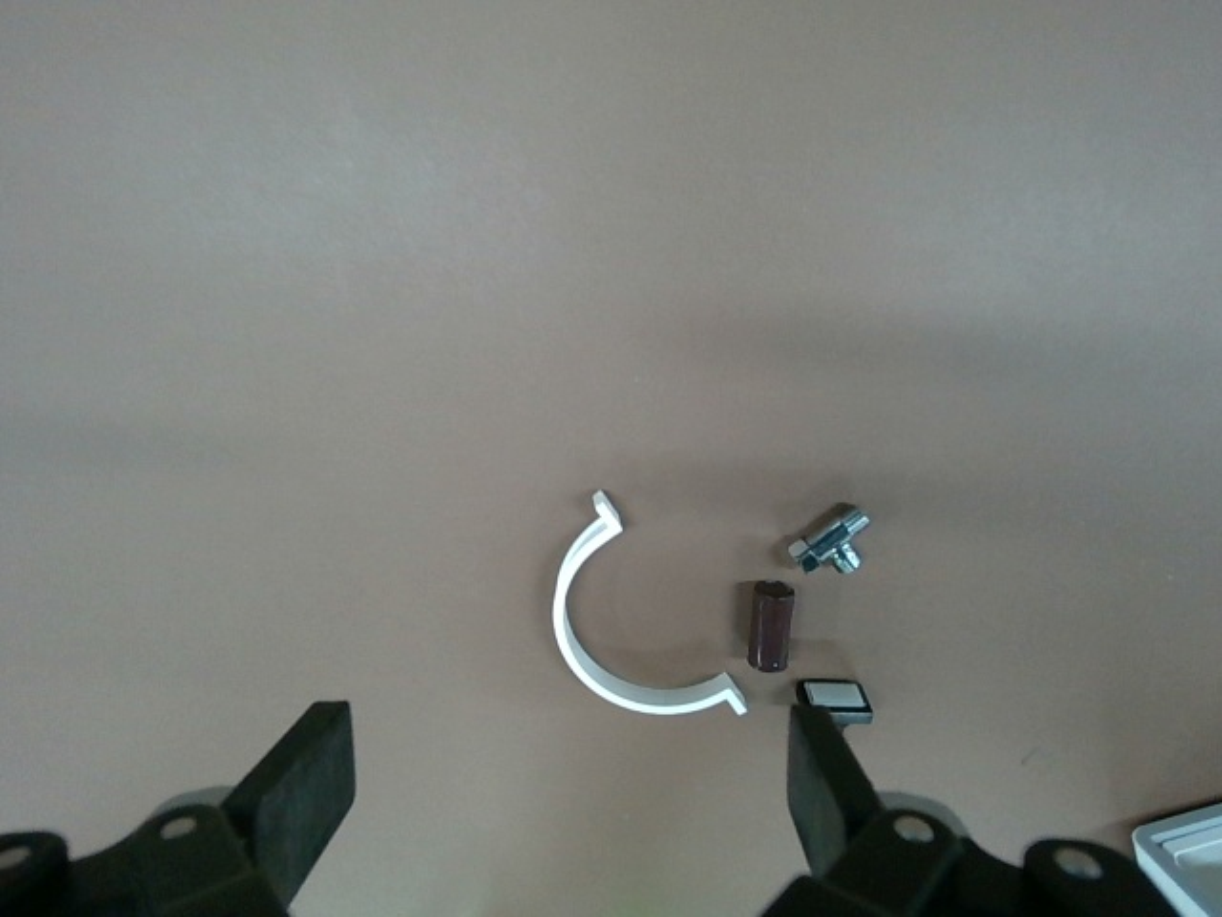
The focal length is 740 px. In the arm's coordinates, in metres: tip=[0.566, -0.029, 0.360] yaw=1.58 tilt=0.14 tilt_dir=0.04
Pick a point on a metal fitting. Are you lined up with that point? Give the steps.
Metal fitting: at (825, 549)
Where the gripper would land: (599, 437)
Offset right in the image ≈ 0.157 m
Offset up in the image ≈ -0.081 m
Image right, in the arm's axes = (cos(yaw), sin(yaw)) = (cos(1.58), sin(1.58)) = (-0.009, 1.000)
Image up, in the arm's axes = (-sin(yaw), cos(yaw)) = (-1.000, -0.009)
Move = offset right * image right + offset up * image up = 0.157 * (-0.009, 1.000) + (-0.081) * (-1.000, -0.009) = (0.080, 0.158) m
New position = tip + move = (0.566, -0.029) + (0.080, 0.158) = (0.646, 0.129) m
Length of the move = sqrt(0.080^2 + 0.158^2) = 0.177 m
Lined up (within 0.02 m)? 0.177 >= 0.02, so no
